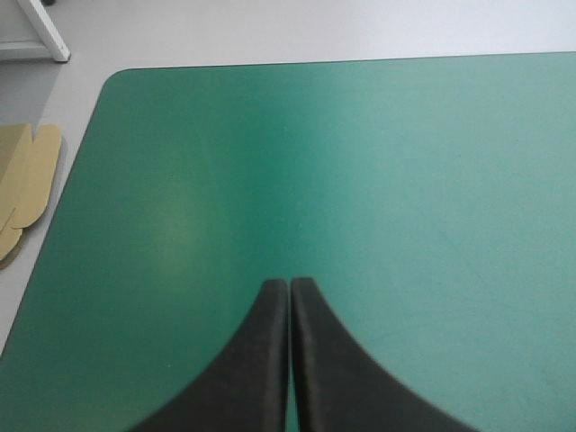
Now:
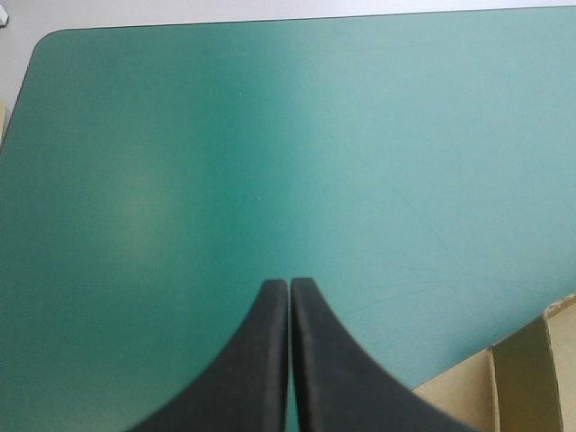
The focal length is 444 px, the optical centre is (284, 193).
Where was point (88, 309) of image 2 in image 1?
[140, 320]
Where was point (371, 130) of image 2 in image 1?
[407, 164]
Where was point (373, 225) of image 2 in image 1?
[409, 253]
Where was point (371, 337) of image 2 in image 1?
[406, 361]
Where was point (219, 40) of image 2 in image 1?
[266, 79]
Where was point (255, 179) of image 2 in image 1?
[296, 206]
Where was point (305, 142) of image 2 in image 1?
[344, 173]
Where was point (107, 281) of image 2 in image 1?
[158, 295]
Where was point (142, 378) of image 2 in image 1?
hidden
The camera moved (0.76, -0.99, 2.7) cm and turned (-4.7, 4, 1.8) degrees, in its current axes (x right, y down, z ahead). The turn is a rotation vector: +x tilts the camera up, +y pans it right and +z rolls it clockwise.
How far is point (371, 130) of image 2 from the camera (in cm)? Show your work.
Match in image 1: (407, 164)
Lens distortion: small
With the camera's turn undone = (407, 164) rotated by (4.7, -4, -1.8) degrees = (374, 125)
Disparity in y = 125 - 130 = -5 px, too small to triangulate
Depth by eye ≈ 44.1 cm
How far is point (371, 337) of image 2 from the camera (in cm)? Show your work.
Match in image 1: (406, 361)
Lens distortion: small
With the camera's turn undone = (406, 361) rotated by (4.7, -4, -1.8) degrees = (375, 315)
Disparity in y = 315 - 337 = -22 px
Pixels from centre = 315 - 193 = 122 px
Depth = (focal length * move down - pixels from centre * move ahead) / disparity = (444 * (-0.99) - 122 * 2.7) / (-22) = (-439.56 - 329.4) / (-22) = -768.96 / (-22) = 35.0 cm
